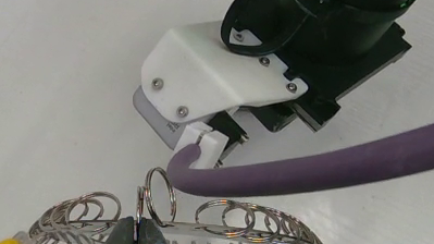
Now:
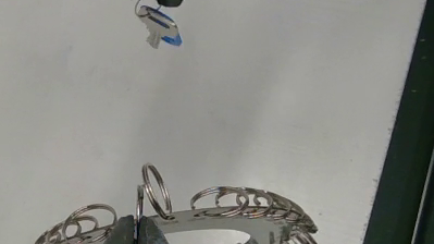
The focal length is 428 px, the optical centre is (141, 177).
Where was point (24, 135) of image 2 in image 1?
[131, 66]
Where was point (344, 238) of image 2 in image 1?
out of view
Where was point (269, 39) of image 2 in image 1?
[431, 22]
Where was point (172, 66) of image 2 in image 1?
hidden
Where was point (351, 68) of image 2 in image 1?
out of view
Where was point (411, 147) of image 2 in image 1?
out of view
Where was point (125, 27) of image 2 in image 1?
out of view
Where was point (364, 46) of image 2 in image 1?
out of view
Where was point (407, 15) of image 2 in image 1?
out of view
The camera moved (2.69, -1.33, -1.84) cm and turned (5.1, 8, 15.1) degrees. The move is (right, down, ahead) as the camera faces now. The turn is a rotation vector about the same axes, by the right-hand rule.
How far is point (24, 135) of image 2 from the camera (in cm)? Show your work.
Match in image 1: (131, 66)
Lens distortion: small
Without the rotation = (131, 66) rotated by (-5.1, -8, -15.1) degrees = (48, 118)
Parallax in x = 48 - 24 = 24 px
Pixels from centre = 48 - 141 = -93 px
Depth = (focal length * move right - pixels from centre * move ahead) / parallax = (428 * 2.69 - (-93) * (-1.84)) / 24 = (1151.32 - 171.12) / 24 = 980.2 / 24 = 40.8 cm
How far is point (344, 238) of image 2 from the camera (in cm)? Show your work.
Match in image 1: out of view, so can't triangulate
Depth by eye: about 32.7 cm
